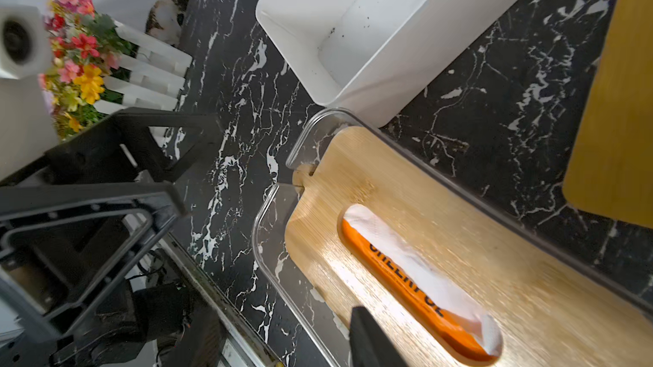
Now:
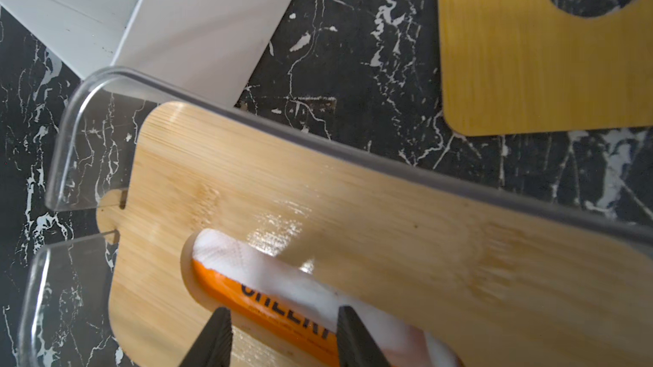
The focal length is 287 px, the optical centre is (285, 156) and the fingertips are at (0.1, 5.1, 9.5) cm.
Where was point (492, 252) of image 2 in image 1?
[541, 279]
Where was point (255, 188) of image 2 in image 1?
[399, 193]
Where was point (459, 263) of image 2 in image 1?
[517, 278]
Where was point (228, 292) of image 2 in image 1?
[360, 245]
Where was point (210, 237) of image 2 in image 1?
[358, 209]
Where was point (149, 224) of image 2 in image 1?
[325, 190]
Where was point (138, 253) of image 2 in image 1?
[313, 203]
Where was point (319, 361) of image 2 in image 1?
[408, 303]
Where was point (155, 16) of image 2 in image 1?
[370, 73]
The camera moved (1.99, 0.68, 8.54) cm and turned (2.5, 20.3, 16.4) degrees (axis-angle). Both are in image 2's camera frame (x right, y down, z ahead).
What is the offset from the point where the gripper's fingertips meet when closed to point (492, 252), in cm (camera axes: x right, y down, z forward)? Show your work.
In image 1: (541, 279)
Lens distortion: small
Without the rotation = (541, 279) rotated by (-2.5, -20.3, -16.4) degrees = (420, 216)
Disparity in x = 420 - 492 = -72 px
Pixels from centre = 420 - 285 = 135 px
Depth = (focal length × move right - pixels from centre × move ahead) / disparity = (287 × 1.99 - 135 × 8.54) / (-72) = (571.13 - 1152.9) / (-72) = -581.77 / (-72) = 8.1 cm
Right of the camera ≈ 5.8 cm
Down from the camera ≈ 2.5 cm
From the fingertips = (right, down, depth) - fingertips = (5.8, 2.5, 8.1) - (0.1, 5.1, 9.5) = (5.7, -2.6, -1.4) cm
Would the fingertips close on that exact spot? no
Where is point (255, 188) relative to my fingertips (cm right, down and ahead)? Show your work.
In image 1: (399, 193)
Lens distortion: small
Without the rotation = (399, 193) rotated by (-2.5, -20.3, -16.4) degrees = (300, 185)
Disparity in x = 300 - 255 = 45 px
Pixels from centre = 300 - 285 = 15 px
Depth = (focal length × move right - pixels from centre × move ahead) / disparity = (287 × 1.99 - 15 × 8.54) / 45 = (571.13 - 128.1) / 45 = 443.03 / 45 = 9.8 cm
Right of the camera = (x - centre x) × depth / focal length = (255 - 285) × 9.8 / 287 = -1.0 cm
Down from the camera = (y - centre y) × depth / focal length = (188 - 156) × 9.8 / 287 = 1.1 cm
From the fingertips = (right, down, depth) - fingertips = (-1.0, 1.1, 9.8) - (0.1, 5.1, 9.5) = (-1.1, -4.0, 0.3) cm
Would the fingertips close on that exact spot? no
